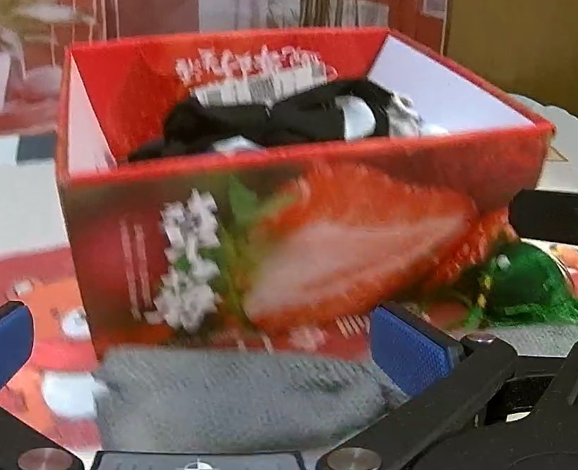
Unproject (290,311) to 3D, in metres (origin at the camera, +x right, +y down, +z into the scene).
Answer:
(0.001, 0.044, 0.302)

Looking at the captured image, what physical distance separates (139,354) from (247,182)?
10.3 centimetres

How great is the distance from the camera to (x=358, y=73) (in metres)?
0.47

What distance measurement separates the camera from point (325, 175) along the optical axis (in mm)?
251

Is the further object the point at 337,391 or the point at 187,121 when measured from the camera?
the point at 187,121

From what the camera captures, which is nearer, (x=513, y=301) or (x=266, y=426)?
(x=266, y=426)

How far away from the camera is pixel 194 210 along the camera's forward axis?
23.9cm

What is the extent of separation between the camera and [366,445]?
0.07m

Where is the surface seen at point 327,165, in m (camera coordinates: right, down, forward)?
(0.018, -0.032, 0.248)

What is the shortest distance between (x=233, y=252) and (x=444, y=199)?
12.2cm

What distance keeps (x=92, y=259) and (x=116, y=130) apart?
22.0cm

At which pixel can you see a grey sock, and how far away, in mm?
(238, 400), 243 mm

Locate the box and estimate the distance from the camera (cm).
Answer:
(300, 243), 27.2 cm

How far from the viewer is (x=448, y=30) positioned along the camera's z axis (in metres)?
0.76

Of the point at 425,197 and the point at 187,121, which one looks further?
the point at 187,121

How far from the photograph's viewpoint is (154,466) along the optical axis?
6.1 cm

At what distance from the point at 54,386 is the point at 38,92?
1.589ft

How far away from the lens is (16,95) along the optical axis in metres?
0.61

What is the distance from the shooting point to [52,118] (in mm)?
643
